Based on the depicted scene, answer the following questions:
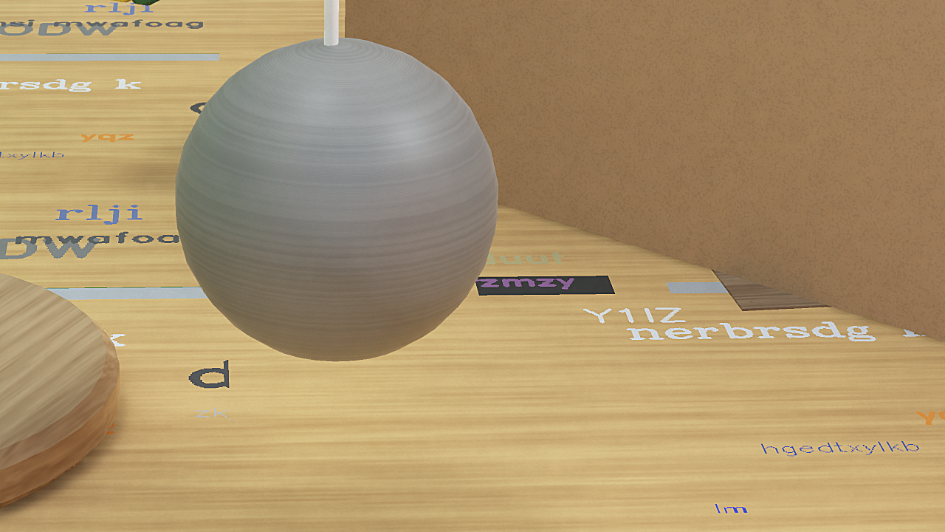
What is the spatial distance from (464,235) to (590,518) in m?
0.09

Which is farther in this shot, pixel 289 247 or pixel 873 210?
pixel 873 210

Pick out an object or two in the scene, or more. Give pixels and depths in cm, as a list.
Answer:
- ball (336, 199): 49.4 cm

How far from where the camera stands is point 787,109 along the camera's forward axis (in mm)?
670

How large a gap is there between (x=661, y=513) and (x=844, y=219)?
0.441ft

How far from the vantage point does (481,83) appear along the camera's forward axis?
28.95 inches

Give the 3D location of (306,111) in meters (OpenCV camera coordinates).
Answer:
(-0.033, -0.030, 0.499)

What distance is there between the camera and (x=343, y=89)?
502 millimetres

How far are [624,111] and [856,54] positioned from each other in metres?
0.08

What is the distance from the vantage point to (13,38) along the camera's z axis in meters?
0.88

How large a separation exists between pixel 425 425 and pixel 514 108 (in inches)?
5.98

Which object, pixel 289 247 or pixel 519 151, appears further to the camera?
pixel 519 151

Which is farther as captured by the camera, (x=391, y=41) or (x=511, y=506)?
(x=391, y=41)

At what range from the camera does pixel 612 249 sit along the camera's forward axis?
0.71 m

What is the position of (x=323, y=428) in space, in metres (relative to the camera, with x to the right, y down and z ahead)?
(-0.035, 0.038, 0.601)

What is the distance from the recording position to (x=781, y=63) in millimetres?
668

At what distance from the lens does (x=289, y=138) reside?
49.7 centimetres

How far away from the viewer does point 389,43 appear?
29.68 inches
